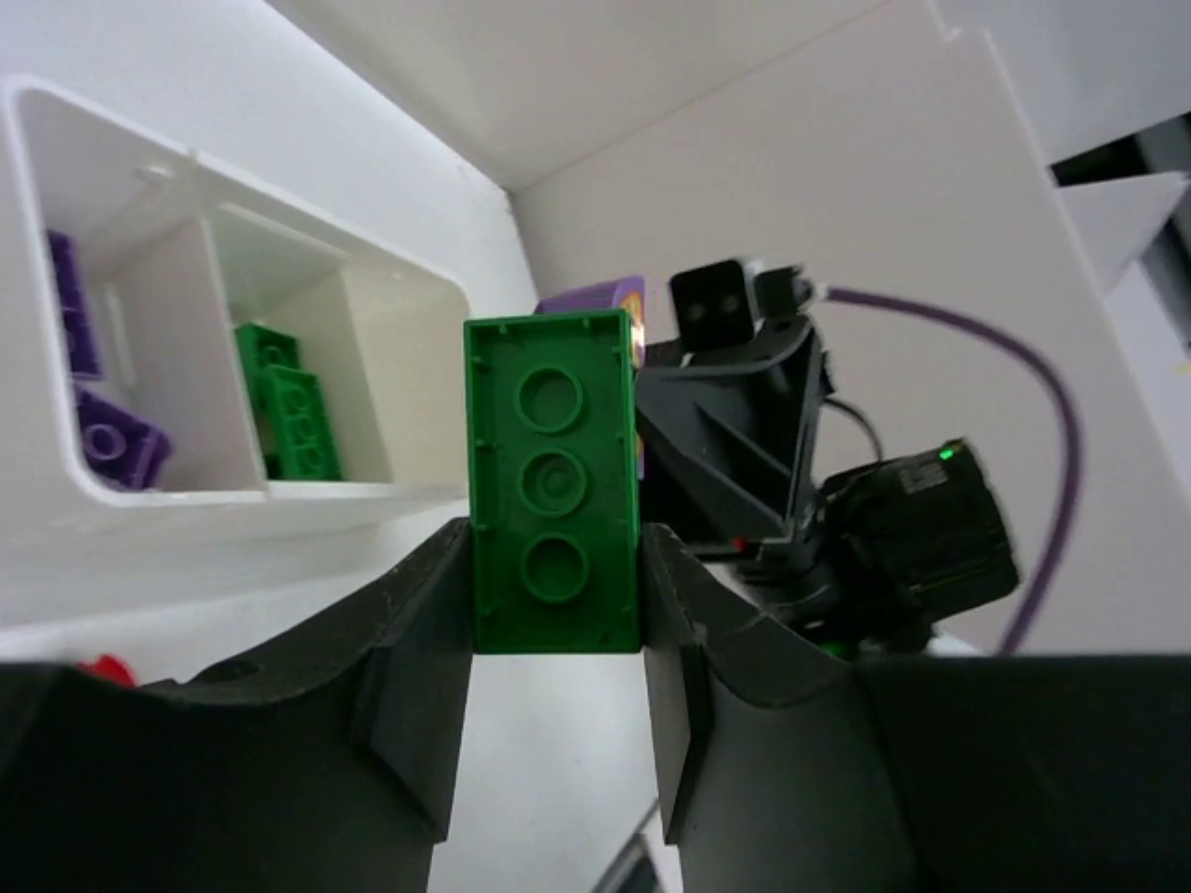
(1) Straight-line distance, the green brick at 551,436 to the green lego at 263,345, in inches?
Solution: 11.6 in
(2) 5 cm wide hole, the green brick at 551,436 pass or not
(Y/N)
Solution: Y
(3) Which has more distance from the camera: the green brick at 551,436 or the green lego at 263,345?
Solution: the green lego
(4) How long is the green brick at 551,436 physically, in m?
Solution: 0.065 m
